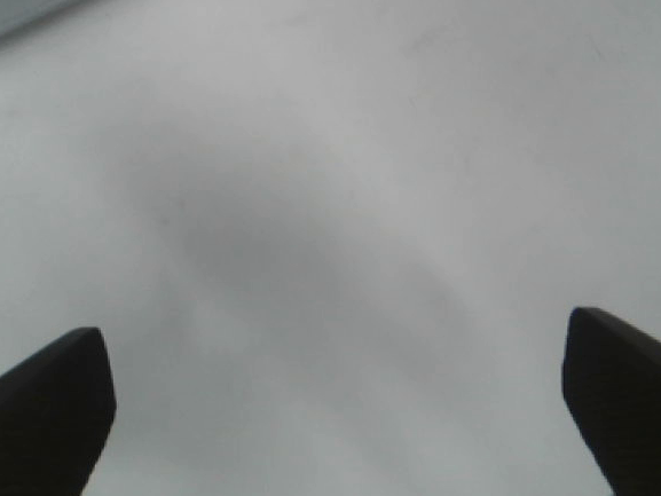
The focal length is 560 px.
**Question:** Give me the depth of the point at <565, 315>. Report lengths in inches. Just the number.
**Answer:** 10.7

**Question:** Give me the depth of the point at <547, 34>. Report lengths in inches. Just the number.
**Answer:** 12.2

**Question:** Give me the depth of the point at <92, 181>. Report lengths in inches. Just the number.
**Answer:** 9.4

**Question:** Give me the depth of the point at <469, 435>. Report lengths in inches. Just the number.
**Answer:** 9.8

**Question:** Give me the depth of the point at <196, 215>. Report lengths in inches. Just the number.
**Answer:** 9.6

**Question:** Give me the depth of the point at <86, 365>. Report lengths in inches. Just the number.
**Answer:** 4.4

